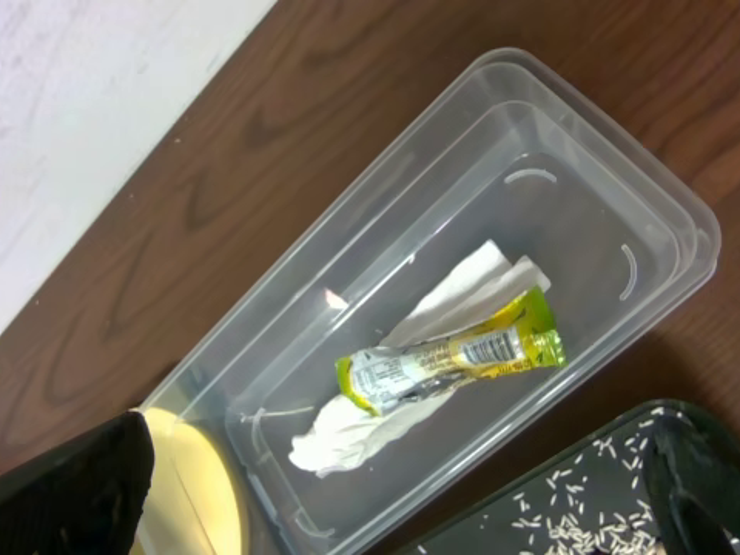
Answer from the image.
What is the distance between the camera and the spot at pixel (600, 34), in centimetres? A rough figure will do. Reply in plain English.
Along the camera's viewing axis, the spot at pixel (600, 34) is 29 cm out.

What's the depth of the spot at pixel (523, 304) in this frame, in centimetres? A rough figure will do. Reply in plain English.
In camera coordinates, the spot at pixel (523, 304) has a depth of 24 cm.

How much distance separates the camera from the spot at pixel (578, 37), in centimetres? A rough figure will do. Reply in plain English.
The distance between the lens and the spot at pixel (578, 37) is 30 cm.

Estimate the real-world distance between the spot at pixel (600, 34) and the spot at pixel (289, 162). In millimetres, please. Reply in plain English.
As the crow flies, the spot at pixel (600, 34) to the spot at pixel (289, 162) is 232 mm.

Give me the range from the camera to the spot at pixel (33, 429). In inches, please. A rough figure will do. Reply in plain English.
The camera sees the spot at pixel (33, 429) at a depth of 20 in.

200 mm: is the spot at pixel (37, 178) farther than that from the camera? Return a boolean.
true

